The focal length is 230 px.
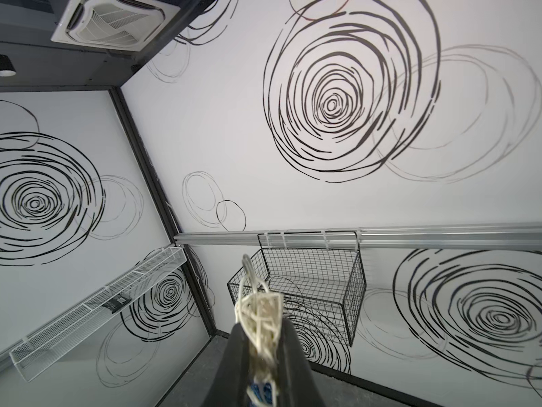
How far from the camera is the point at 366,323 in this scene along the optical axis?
60.6 cm

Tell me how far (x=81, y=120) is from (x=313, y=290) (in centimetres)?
83.9

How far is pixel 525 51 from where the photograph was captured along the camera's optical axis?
309 mm

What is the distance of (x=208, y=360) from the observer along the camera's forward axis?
2.715 ft

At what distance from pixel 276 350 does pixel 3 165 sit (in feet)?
2.643

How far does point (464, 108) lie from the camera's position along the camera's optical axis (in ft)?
1.172

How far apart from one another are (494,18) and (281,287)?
68.3 cm

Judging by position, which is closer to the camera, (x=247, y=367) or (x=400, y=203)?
(x=247, y=367)

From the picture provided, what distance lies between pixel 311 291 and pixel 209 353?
1.640ft

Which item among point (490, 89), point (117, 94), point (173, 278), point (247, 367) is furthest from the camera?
point (173, 278)

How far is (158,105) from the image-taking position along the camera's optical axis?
0.681 meters

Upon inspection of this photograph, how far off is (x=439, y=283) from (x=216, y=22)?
27.42 inches

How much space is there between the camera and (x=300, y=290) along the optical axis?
685 millimetres

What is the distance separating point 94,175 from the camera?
0.681 meters

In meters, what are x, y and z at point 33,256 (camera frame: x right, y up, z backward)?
(-0.613, -0.129, -0.559)

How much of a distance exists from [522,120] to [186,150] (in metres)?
0.717

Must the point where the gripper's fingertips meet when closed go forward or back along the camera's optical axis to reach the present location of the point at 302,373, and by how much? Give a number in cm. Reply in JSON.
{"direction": "back", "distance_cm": 2.9}

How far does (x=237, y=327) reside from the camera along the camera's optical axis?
0.088m

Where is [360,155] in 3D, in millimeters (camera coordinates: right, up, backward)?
(175, 89, -455)

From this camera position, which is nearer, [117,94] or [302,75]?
[302,75]

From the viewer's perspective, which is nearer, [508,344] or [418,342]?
[508,344]

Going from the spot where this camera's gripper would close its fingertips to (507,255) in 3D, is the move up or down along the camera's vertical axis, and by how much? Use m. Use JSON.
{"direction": "down", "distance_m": 0.032}

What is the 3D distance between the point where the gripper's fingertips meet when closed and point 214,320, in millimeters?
1022

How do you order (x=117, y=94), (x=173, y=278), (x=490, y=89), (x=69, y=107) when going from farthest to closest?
(x=173, y=278) > (x=117, y=94) > (x=69, y=107) > (x=490, y=89)

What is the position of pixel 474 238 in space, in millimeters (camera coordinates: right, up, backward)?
(331, -53, -385)

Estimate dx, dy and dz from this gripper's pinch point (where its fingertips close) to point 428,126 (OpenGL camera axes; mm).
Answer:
(262, 169, -291)

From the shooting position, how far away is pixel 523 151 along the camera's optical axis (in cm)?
34.5
